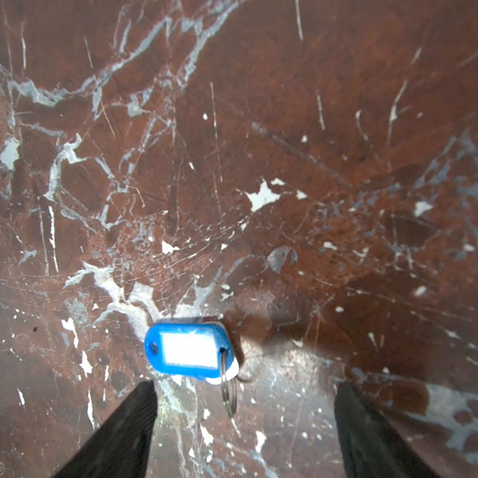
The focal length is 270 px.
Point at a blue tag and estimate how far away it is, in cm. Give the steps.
Location: (184, 347)
Opposite edges: (191, 324), (191, 376)
Size in the image = 376 - 324 = 52 px
Real size ≈ 2.3 cm
Distance from the camera = focal length * real size / size in the image = 270 * 2.3 / 52 = 11.9 cm
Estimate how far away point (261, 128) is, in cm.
9.9
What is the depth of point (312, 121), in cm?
9.2
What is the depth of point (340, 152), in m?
0.090
